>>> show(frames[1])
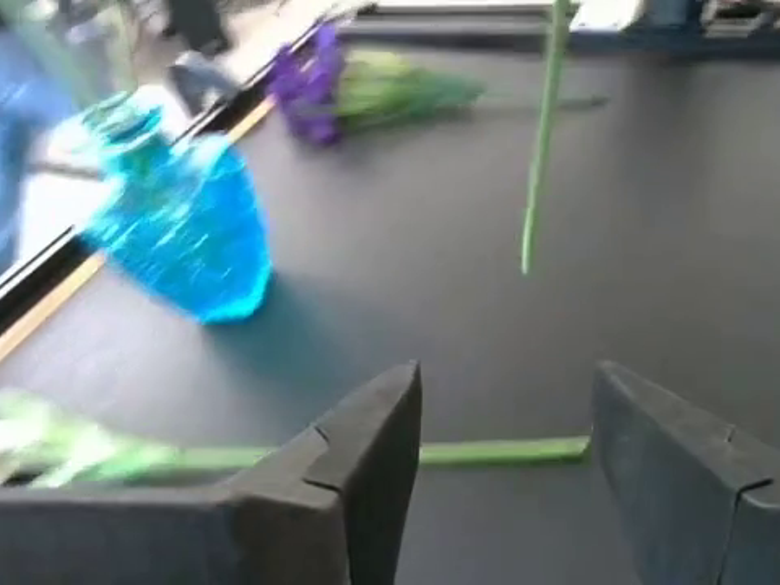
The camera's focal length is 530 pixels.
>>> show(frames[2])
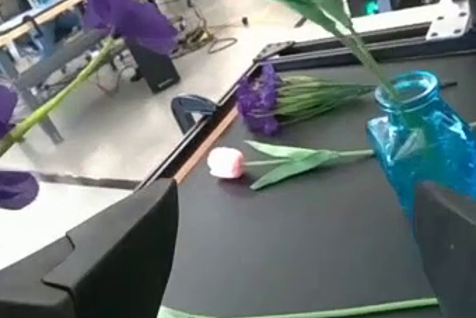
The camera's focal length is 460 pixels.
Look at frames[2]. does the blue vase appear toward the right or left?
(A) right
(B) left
A
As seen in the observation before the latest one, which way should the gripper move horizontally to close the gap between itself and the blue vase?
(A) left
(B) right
A
